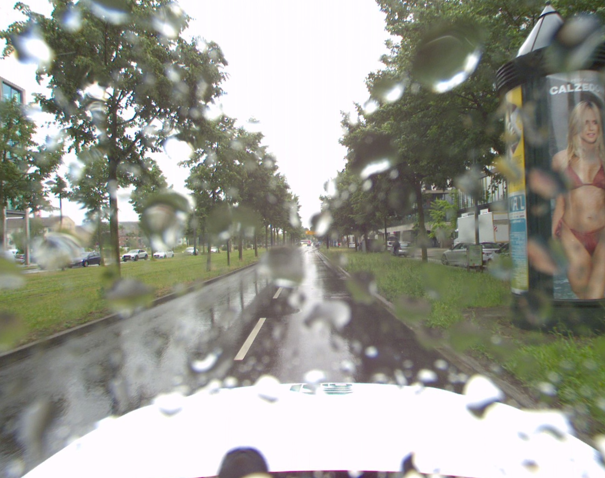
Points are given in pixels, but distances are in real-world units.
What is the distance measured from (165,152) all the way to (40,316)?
23.2 feet

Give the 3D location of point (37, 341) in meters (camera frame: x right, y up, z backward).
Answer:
(-4.10, -1.56, -6.08)

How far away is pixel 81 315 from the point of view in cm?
770

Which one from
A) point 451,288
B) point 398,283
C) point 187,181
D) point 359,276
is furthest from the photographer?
point 187,181

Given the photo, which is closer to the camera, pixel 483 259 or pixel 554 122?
pixel 554 122

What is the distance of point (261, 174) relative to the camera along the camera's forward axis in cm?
3087

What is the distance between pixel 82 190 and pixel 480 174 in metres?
28.8

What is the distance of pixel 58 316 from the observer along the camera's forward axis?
315 inches

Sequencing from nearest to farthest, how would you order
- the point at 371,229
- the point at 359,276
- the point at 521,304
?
the point at 521,304
the point at 359,276
the point at 371,229

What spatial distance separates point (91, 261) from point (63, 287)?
25.5 m

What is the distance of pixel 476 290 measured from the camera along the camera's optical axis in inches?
360

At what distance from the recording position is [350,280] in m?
19.7

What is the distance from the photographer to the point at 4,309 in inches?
398

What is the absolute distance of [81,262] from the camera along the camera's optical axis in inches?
1460

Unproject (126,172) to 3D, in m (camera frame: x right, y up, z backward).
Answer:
(-6.06, 2.30, -13.48)

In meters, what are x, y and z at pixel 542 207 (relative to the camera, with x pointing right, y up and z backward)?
(3.74, 0.49, -5.79)

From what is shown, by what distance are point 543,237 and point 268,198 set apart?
2800cm

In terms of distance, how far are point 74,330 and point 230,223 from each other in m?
67.9

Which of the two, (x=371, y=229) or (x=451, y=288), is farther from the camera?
(x=371, y=229)

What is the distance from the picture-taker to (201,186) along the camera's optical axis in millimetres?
19061

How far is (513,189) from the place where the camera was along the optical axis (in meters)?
6.34

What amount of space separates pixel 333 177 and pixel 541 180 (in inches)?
1380

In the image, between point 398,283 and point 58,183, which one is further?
point 58,183
